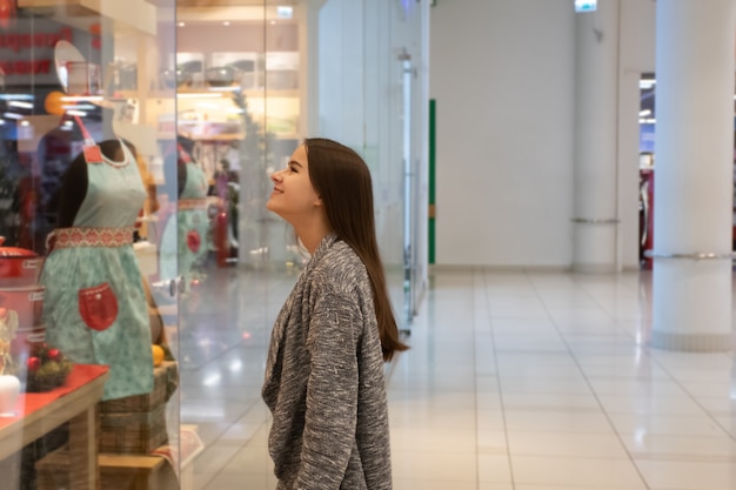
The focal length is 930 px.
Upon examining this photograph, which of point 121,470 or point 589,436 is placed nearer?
point 121,470

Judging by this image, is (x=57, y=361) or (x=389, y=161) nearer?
(x=57, y=361)

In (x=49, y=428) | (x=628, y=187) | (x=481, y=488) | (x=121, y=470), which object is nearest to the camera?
(x=49, y=428)

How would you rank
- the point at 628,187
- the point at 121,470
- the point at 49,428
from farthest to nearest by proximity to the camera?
the point at 628,187 > the point at 121,470 > the point at 49,428

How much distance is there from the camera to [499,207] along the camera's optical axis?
1435 centimetres

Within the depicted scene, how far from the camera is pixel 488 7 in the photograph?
557 inches

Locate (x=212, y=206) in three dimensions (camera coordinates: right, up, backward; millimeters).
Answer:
(-821, 204, -4914)

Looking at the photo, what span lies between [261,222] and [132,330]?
1192mm

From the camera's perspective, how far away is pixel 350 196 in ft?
5.84

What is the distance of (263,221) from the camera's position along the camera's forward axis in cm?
395

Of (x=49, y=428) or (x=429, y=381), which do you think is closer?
(x=49, y=428)

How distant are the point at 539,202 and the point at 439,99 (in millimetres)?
2200

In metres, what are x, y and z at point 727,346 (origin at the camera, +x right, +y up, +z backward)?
(2.74, -0.77, -7.12)

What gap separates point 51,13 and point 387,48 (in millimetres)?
4841

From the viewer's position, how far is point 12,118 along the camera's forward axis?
7.14 ft

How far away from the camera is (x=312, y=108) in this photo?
397 centimetres

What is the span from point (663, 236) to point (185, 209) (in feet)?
13.5

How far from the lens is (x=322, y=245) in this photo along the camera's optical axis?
1.77 meters

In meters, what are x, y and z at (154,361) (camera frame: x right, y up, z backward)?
(-0.75, -0.41, -3.28)

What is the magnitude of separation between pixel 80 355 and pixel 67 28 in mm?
919

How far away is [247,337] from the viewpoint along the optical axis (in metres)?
4.46

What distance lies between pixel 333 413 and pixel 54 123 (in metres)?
1.31

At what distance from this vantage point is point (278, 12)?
3662 mm
